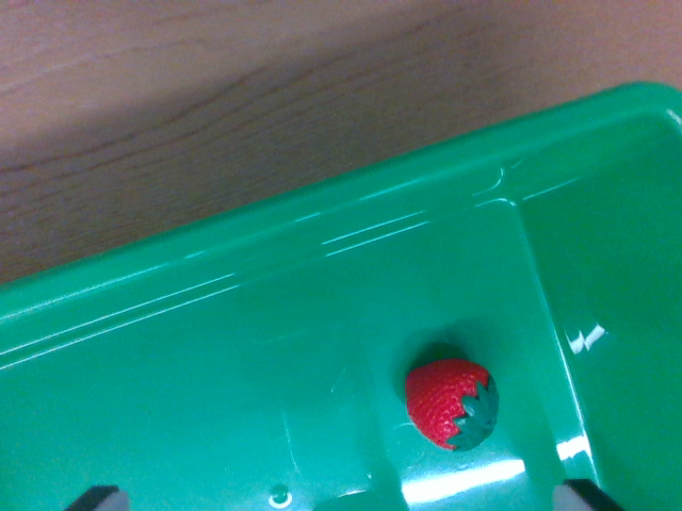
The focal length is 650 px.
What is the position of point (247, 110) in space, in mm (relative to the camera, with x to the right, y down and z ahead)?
(-33, -52, 222)

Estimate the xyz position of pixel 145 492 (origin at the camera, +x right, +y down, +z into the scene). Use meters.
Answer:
(-0.069, 0.079, 0.225)

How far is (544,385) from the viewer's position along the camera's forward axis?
242 mm

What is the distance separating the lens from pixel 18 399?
8.42 inches

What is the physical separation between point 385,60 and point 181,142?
75mm

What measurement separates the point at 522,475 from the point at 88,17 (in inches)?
8.67

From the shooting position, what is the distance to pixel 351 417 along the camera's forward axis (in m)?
0.232

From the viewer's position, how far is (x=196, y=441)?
22.5 centimetres

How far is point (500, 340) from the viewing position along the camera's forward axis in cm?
23.6

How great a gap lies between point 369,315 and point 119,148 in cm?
10.1

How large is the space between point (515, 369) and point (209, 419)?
0.364ft

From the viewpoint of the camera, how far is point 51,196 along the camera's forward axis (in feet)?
0.711

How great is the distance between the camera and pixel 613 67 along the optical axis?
23.7 cm

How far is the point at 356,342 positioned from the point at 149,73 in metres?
0.114

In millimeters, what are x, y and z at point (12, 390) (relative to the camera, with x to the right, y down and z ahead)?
(-108, 42, 213)

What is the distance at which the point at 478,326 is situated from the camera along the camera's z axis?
0.234 meters

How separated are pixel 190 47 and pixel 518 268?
0.445ft

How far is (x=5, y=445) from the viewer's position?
21.5cm
